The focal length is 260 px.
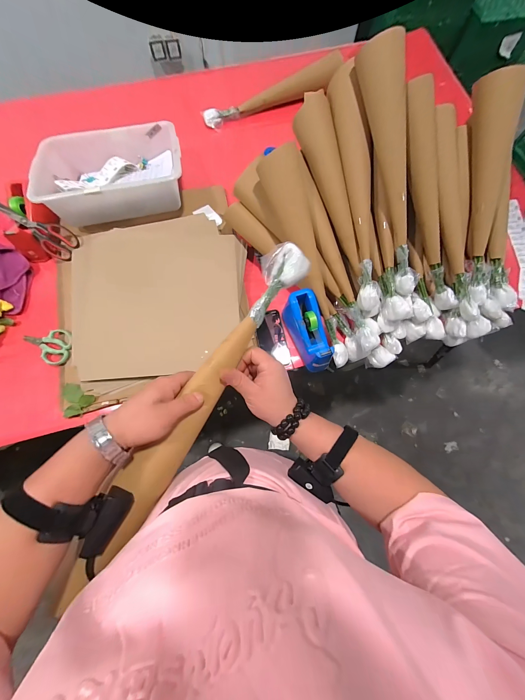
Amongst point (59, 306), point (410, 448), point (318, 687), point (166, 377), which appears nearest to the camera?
point (318, 687)

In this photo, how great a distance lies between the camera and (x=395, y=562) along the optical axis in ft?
0.961

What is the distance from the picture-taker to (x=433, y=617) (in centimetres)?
18.7

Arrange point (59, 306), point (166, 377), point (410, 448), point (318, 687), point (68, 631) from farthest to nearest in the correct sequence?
point (410, 448) > point (59, 306) > point (166, 377) > point (68, 631) > point (318, 687)

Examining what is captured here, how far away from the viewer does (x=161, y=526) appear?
0.293m

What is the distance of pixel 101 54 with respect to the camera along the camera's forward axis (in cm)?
174.6

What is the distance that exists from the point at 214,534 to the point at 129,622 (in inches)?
3.48

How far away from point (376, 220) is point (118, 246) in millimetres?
720

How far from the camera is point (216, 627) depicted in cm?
18.9

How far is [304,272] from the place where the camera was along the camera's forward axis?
38.3cm

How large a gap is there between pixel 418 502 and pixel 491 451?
1704 mm

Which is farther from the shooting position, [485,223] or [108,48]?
[108,48]

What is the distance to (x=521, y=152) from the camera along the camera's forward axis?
1.008 meters

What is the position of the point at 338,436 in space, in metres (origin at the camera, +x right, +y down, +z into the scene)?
(0.108, 0.122, 0.368)

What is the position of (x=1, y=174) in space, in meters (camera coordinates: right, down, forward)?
(-1.016, -0.685, 1.015)

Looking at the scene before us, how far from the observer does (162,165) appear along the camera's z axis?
2.737ft

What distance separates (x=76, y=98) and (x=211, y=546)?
146.3cm

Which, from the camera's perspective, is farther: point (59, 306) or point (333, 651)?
point (59, 306)

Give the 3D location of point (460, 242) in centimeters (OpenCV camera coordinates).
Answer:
(53.6, -29.0, 70.5)

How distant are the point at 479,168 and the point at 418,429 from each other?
49.62 inches

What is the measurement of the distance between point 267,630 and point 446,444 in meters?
1.745

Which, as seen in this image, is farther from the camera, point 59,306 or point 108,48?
point 108,48

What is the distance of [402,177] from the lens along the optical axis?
23.99 inches
